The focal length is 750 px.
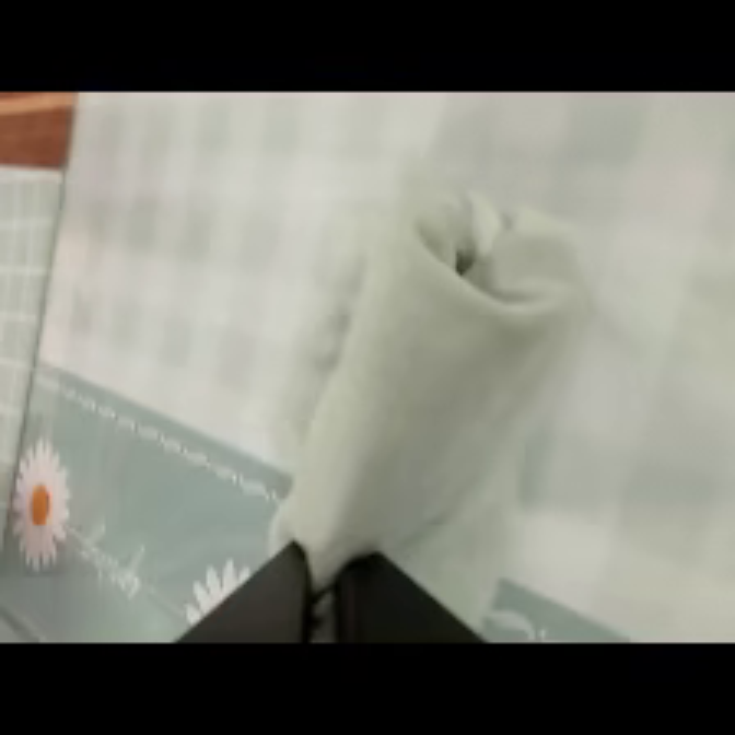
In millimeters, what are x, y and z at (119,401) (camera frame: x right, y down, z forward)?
(-173, -6, 651)

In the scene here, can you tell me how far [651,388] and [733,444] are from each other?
4.0 cm

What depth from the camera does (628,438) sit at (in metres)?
0.336

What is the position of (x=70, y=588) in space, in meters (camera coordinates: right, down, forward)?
(-0.232, 0.169, 0.703)

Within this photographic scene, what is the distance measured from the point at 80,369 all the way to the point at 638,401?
520mm

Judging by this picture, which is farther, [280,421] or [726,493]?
[280,421]

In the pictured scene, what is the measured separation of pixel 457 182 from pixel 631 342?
0.424 feet

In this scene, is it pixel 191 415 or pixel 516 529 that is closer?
pixel 516 529

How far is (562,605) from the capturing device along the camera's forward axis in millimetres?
355

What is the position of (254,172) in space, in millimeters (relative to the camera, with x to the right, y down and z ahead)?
(-45, -165, 526)

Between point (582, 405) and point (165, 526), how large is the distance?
360 mm

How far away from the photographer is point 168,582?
0.593 meters

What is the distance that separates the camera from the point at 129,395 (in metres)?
0.639

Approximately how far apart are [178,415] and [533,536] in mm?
311

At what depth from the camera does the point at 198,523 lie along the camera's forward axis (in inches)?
22.21

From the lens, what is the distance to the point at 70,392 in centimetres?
71.4

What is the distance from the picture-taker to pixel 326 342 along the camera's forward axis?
0.474 meters

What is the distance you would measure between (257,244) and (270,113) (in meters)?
0.089

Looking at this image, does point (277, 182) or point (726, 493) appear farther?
point (277, 182)

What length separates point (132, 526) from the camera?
2.071 ft

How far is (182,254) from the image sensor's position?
0.590 metres
